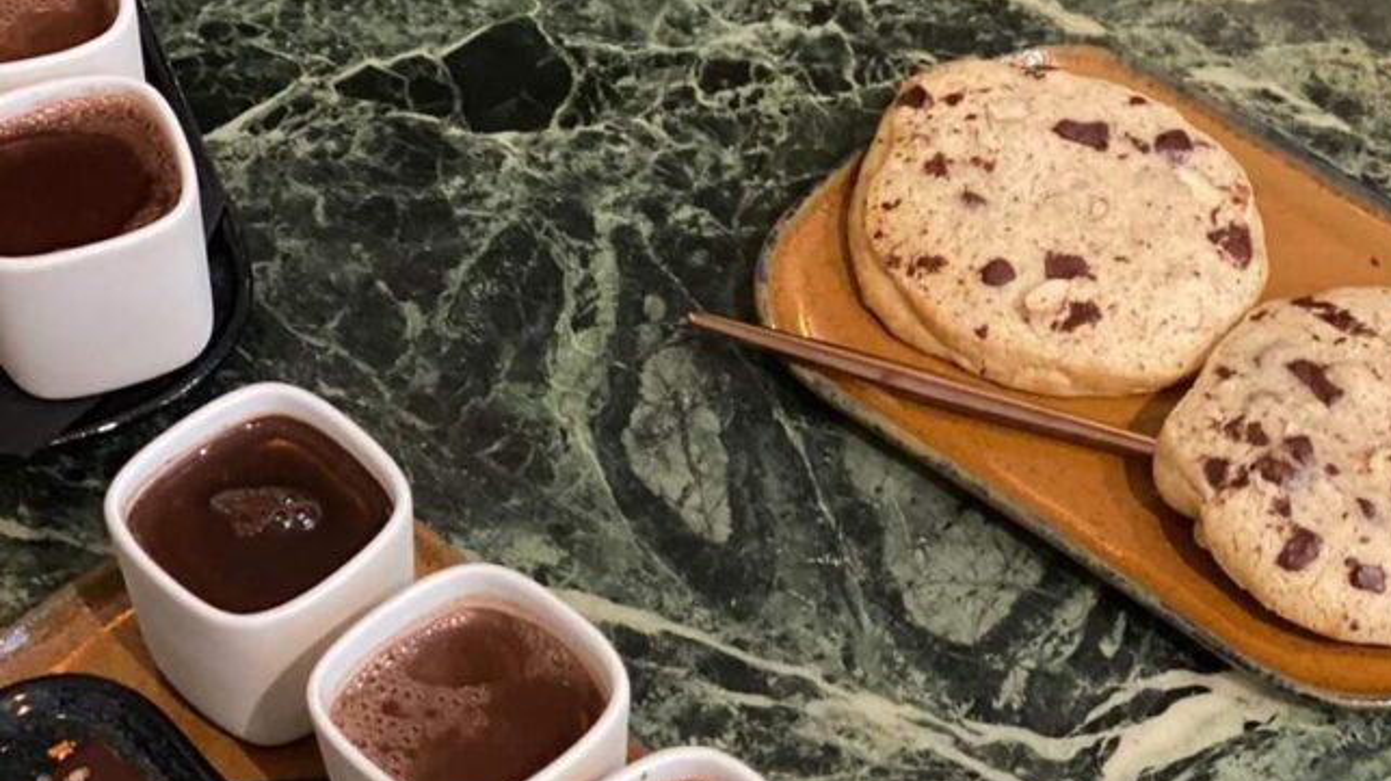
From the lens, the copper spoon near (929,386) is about 695 millimeters away.
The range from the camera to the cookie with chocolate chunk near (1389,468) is 673 millimeters.
